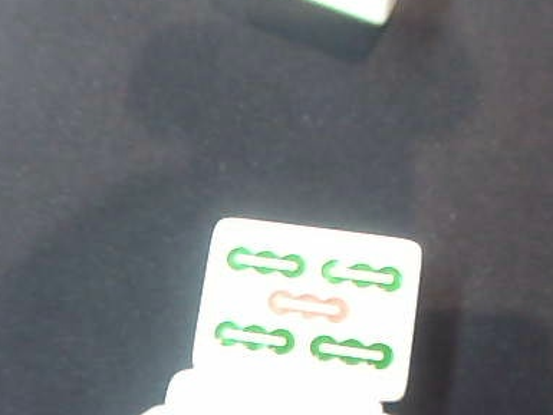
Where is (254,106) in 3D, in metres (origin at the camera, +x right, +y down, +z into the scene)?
(-0.005, -0.026, 0.168)

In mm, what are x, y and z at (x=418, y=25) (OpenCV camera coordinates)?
(36, -46, 165)

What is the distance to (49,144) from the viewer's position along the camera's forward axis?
6.88 inches

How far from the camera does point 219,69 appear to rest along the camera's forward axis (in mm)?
171

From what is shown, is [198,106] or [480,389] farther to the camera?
[198,106]

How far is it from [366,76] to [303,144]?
0.023 metres

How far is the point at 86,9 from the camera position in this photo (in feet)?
0.593

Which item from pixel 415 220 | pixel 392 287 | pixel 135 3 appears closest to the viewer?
pixel 392 287

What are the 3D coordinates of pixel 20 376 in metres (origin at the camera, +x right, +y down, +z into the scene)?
(-0.062, 0.042, 0.164)

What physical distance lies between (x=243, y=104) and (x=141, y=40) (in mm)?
33

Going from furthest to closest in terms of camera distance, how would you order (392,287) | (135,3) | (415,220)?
(135,3) → (415,220) → (392,287)

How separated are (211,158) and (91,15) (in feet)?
0.172

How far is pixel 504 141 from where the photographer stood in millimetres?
155

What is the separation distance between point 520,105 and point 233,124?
7.1 cm

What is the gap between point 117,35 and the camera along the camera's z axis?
0.178 metres

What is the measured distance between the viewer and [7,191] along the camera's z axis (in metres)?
0.174

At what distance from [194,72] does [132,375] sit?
0.255ft

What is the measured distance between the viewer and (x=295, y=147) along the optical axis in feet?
0.537

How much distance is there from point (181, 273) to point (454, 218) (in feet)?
0.222

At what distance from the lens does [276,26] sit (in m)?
0.171

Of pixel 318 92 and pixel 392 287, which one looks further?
pixel 318 92

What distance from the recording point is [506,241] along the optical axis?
150 mm
